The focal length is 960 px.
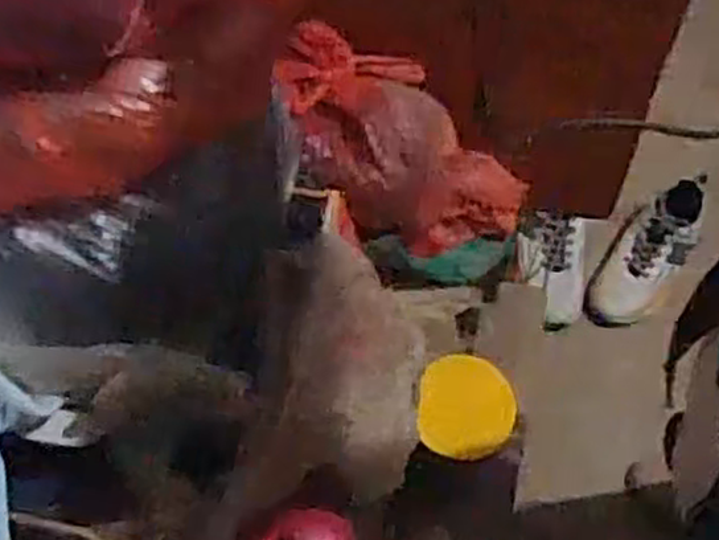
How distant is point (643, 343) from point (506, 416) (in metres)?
0.519

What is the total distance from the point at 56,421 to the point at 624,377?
3.185 ft

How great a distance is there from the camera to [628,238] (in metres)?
1.409

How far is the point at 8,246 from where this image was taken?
1.787 feet

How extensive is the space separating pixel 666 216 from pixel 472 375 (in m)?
0.610

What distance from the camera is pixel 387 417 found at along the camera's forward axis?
2.605 feet

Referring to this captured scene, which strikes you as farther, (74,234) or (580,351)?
(580,351)

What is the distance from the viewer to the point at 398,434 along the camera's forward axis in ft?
2.614

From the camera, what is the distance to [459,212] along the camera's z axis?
863 millimetres

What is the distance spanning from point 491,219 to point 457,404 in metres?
0.180

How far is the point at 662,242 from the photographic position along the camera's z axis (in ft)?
4.607

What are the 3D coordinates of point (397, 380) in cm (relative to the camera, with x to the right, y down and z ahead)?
(3.1, 9.2, 80.2)

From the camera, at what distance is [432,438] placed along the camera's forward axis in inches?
34.90

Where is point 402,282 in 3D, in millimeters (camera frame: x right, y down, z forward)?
(36, 11, 812)

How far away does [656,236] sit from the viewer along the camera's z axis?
140.5 centimetres

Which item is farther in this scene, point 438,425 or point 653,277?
point 653,277

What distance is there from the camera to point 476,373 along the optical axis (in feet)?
3.079

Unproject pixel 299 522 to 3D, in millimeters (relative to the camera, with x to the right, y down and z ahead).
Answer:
(-22, 91, 346)

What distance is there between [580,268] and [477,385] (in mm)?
531

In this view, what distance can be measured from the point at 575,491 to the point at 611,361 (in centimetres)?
19.6

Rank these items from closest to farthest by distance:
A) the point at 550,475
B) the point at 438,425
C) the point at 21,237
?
the point at 21,237
the point at 438,425
the point at 550,475

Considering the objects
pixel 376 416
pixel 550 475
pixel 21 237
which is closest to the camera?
pixel 21 237

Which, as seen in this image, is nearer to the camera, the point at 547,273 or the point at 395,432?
the point at 395,432
